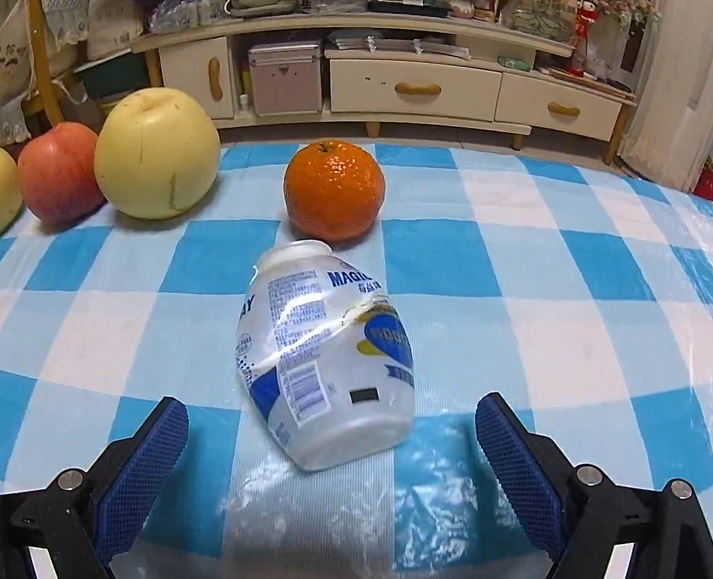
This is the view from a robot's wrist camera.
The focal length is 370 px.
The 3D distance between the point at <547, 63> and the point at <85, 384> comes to 1.459 meters.
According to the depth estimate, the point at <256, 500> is 0.107 meters from the camera.
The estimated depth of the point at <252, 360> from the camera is 0.121 meters.
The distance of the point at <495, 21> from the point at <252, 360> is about 1.385 meters.
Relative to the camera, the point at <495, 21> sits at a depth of 0.977 meters.
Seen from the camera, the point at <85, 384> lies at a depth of 0.130 meters.
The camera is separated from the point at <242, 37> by 0.924 meters.
